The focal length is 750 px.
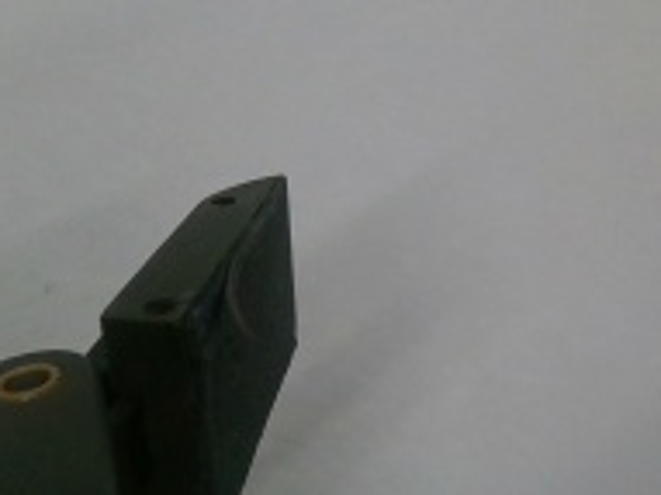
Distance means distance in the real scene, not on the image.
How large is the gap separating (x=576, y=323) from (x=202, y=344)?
4.66 inches

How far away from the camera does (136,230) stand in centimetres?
15.8

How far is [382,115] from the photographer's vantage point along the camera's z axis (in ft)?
0.605

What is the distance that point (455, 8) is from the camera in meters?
0.207

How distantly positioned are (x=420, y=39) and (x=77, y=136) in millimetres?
89

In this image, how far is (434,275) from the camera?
168mm

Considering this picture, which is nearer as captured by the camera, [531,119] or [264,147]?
[264,147]

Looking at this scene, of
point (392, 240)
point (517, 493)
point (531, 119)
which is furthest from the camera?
point (531, 119)

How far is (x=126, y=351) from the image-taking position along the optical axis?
0.241ft

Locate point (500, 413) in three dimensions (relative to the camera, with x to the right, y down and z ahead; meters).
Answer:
(0.036, 0.035, 0.156)

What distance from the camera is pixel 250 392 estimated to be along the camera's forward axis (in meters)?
0.087

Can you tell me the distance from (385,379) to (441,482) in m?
0.023

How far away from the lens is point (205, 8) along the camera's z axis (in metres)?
0.188

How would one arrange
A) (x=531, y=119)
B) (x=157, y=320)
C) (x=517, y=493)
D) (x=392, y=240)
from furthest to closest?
1. (x=531, y=119)
2. (x=392, y=240)
3. (x=517, y=493)
4. (x=157, y=320)

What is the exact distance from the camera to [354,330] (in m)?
0.158

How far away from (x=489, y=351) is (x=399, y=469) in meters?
0.033

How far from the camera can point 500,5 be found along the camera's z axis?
0.695 feet

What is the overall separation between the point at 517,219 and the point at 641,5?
10.1 centimetres

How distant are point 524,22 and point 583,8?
24 mm

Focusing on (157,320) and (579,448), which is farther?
(579,448)

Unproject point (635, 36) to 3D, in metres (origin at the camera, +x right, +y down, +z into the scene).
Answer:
(0.094, -0.065, 0.219)

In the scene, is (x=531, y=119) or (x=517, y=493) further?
(x=531, y=119)

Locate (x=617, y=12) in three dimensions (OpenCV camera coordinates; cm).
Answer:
(9.0, -7.4, 22.2)
